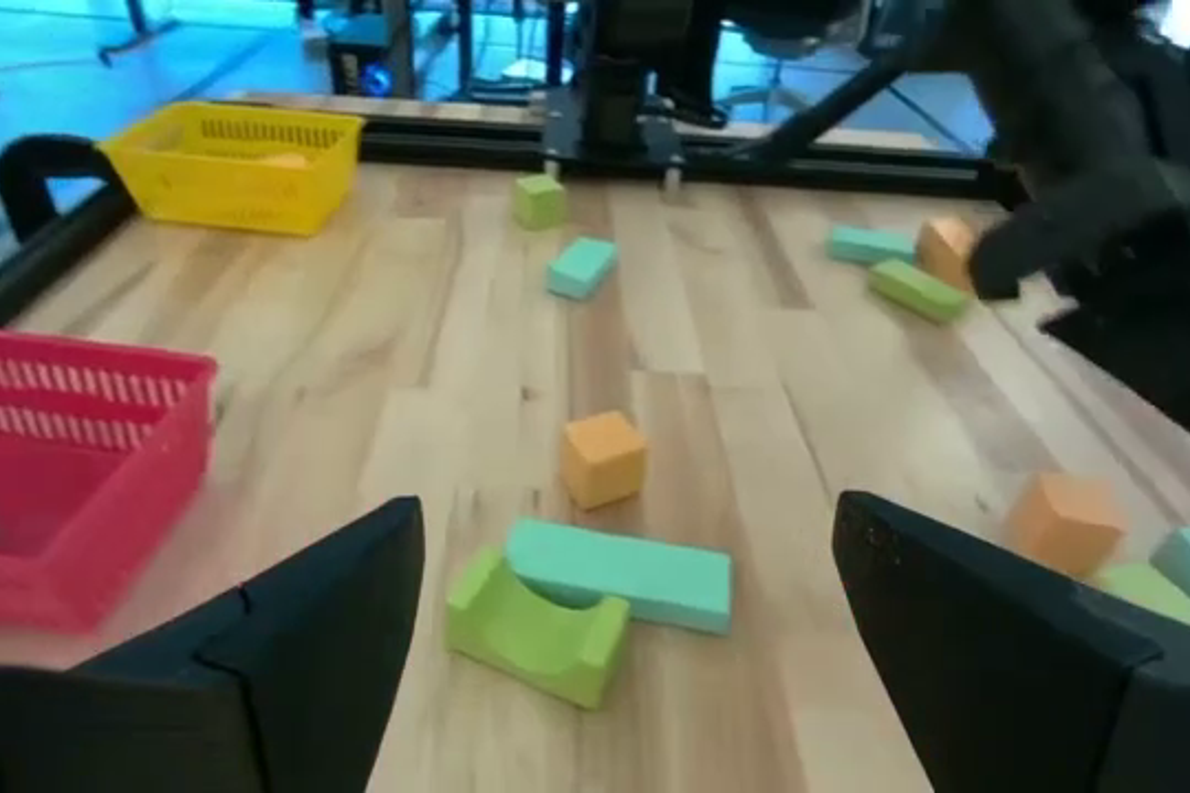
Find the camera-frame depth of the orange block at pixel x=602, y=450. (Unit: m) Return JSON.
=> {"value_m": 0.316}
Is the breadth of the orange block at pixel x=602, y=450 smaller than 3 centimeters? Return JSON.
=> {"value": false}
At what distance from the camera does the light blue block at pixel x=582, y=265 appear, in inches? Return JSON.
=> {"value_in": 18.8}
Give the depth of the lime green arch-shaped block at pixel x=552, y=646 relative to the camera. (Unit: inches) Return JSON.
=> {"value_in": 10.3}
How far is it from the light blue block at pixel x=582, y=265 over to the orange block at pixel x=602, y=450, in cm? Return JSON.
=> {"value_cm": 19.7}
